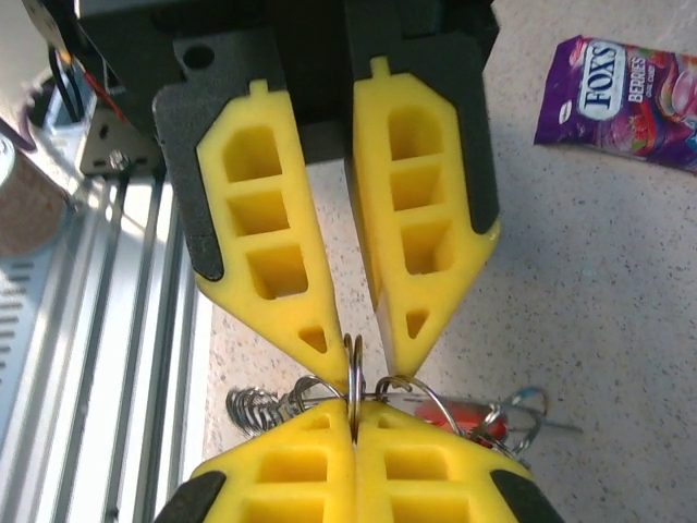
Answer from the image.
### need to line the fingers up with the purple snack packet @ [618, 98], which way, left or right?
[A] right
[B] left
A

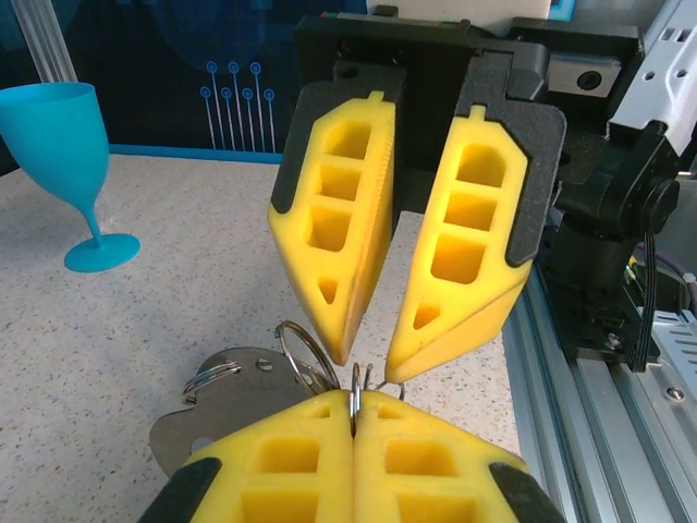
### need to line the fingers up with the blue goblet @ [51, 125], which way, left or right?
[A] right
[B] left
B

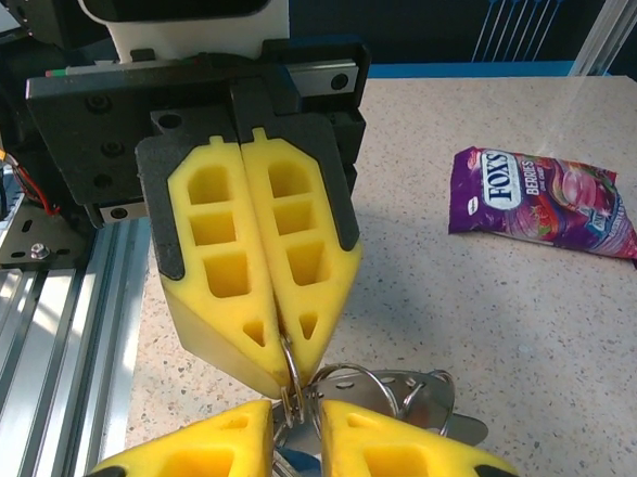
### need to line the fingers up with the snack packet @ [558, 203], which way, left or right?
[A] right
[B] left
A

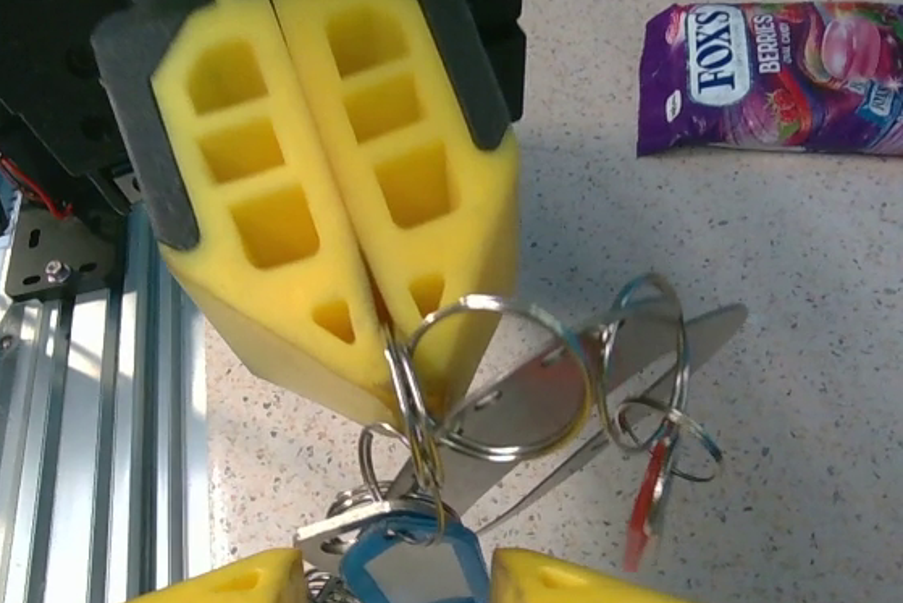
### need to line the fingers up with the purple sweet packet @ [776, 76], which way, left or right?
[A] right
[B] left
A

